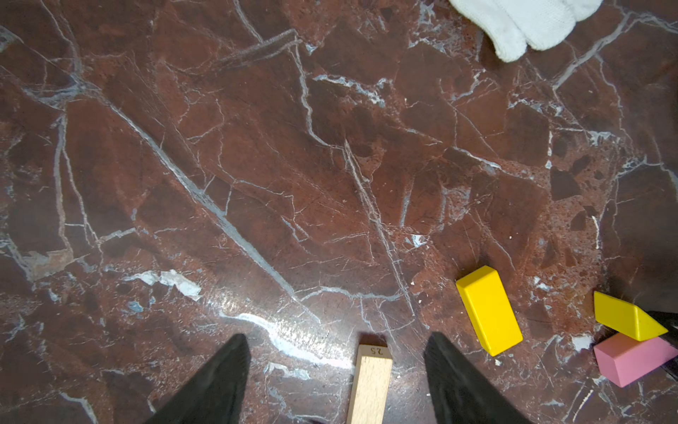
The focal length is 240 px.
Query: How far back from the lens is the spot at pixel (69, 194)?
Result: 16.9 centimetres.
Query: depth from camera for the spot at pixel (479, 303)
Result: 18.2 centimetres.
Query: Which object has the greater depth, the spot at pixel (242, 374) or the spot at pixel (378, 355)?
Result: The spot at pixel (378, 355).
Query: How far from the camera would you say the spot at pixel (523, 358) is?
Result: 20.5 centimetres.
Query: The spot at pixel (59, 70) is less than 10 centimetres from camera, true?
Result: No.
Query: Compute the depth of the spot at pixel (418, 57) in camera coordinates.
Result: 17.8 centimetres.
